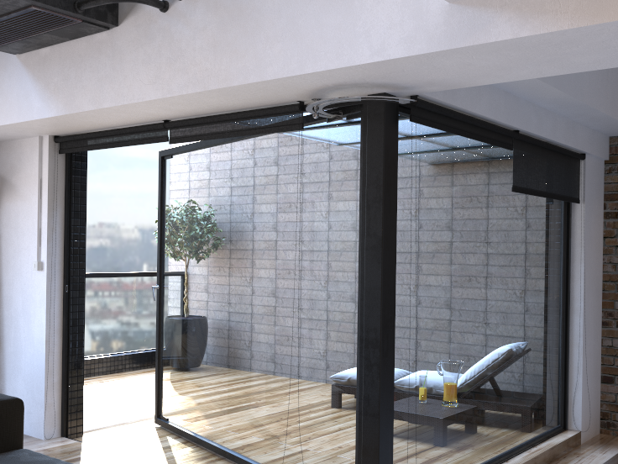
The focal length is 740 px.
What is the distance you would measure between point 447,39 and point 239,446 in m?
2.88

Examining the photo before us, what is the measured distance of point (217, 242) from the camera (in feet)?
16.0

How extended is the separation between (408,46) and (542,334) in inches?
119

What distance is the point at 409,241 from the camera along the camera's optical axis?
12.4 ft

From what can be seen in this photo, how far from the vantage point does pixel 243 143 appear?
15.2ft

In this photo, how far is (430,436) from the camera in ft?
12.9

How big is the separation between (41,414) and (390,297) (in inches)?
110

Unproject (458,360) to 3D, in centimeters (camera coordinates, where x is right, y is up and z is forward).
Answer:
(84, -72, 420)

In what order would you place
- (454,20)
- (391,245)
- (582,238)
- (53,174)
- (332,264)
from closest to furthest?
(454,20), (391,245), (332,264), (53,174), (582,238)

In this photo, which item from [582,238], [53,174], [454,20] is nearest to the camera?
[454,20]

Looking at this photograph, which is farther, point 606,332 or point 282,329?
point 606,332

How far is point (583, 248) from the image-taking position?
5.52m

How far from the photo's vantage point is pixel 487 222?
4.50 meters

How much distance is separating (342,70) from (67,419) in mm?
3331

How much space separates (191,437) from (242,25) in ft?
9.56

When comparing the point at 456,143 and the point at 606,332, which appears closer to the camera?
the point at 456,143

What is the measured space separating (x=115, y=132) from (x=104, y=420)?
236cm

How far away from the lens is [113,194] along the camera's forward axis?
4251cm

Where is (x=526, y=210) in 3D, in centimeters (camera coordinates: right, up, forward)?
(146, 14, 499)

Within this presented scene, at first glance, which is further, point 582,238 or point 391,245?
point 582,238

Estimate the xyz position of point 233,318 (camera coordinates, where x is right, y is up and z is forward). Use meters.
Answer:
(-0.48, -0.54, 4.67)

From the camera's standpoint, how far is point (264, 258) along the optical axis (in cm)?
439

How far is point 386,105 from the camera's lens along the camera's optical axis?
3.52 m
